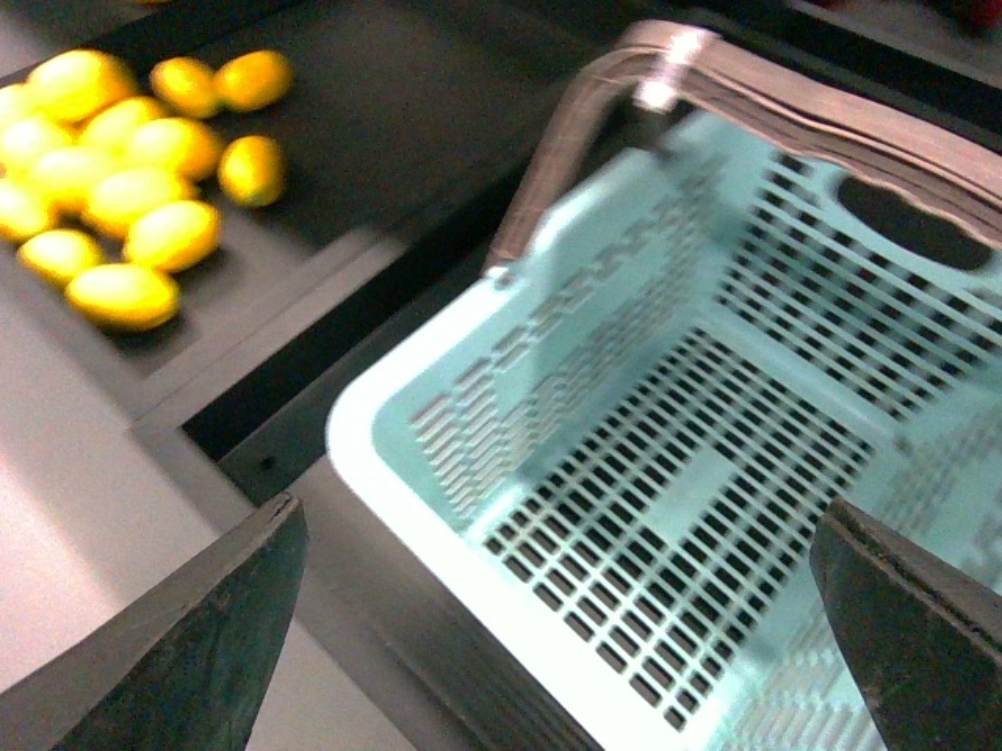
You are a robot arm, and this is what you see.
Q1. Let's figure out how wide the yellow fruit seen at (x=119, y=296) is. Give it in centimeters. Number only.
A1. 5.4

Q2. Camera-to-basket seen at (x=614, y=441) range in centimeters? Number only.
A2. 45.8

Q3. How far into the scene is the yellow fruit seen at (x=119, y=296), counting from the camera in centimeters? Number only.
A3. 48.4

